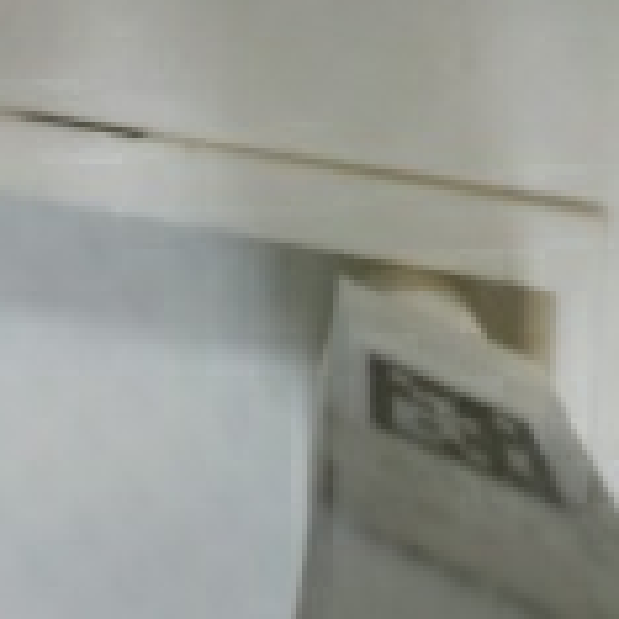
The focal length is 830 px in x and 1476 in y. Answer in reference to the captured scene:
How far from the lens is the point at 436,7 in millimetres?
117

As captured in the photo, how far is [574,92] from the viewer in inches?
4.61

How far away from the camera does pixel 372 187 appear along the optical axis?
0.12 m

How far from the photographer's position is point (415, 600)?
62mm

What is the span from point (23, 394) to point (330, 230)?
6.5cm

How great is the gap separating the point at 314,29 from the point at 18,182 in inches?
1.79

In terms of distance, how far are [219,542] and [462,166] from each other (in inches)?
2.48

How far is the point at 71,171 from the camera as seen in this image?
0.407ft

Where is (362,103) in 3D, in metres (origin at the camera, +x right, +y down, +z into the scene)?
(0.008, -0.017, 0.120)

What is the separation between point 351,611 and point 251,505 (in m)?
0.09

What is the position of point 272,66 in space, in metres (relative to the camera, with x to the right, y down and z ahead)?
(-0.005, -0.020, 0.120)

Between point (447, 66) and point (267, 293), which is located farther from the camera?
point (267, 293)

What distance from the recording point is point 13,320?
15.2 centimetres

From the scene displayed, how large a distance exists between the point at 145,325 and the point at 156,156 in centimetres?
3.3

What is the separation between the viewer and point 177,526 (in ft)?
0.51

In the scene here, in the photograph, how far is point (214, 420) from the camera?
0.15 m

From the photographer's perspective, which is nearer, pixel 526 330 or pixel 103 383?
pixel 526 330

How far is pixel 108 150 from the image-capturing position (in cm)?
12.3

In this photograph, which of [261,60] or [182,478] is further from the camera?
[182,478]

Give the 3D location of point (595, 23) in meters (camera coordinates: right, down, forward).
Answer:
(0.040, -0.023, 0.116)
